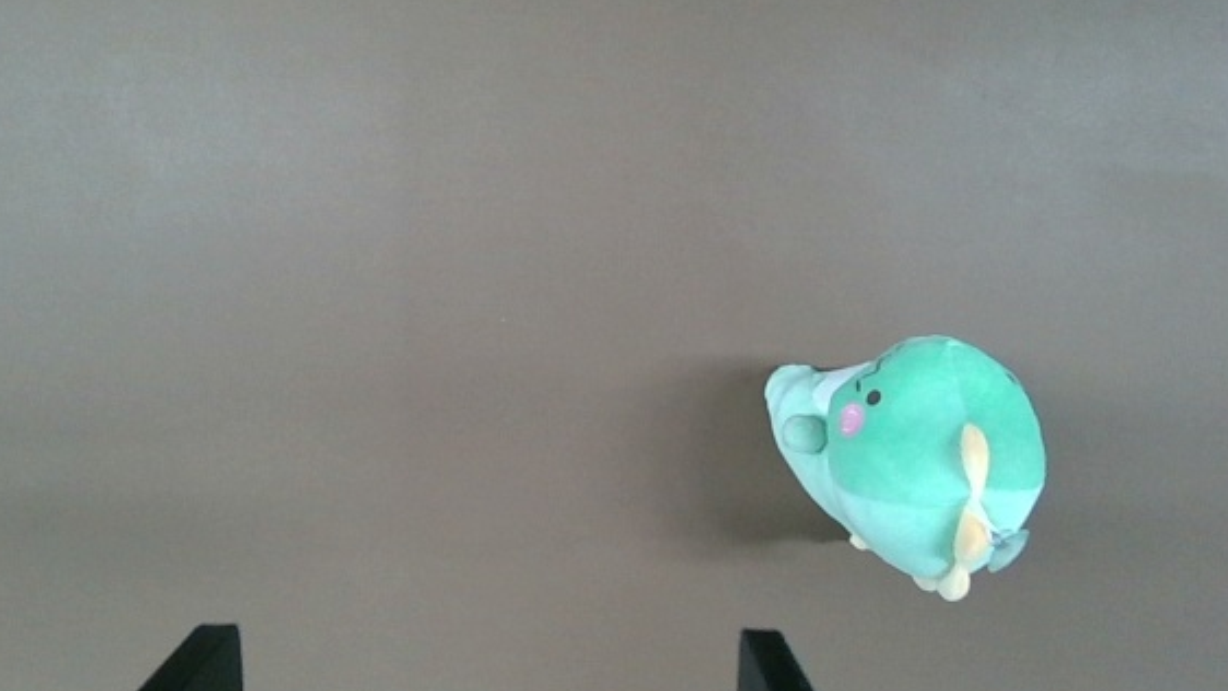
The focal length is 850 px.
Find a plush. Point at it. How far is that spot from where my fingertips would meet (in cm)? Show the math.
Where the fingertips would meet: pixel (498, 650), depth ≈ 16.4 cm
Plush: pixel (914, 447), depth ≈ 40.7 cm
Forward = object depth − fingertip depth = 40.7 − 16.4 = 24.3 cm
Right of the fingertips ≈ 18.5 cm
Down from the fingertips ≈ -0.9 cm
Total distance = √(forward² + right² + down²) = √(24.3² + 18.5² + (-0.9)²) = 30.6 cm
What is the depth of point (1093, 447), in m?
0.576
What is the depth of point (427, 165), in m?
0.568
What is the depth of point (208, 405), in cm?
59.4
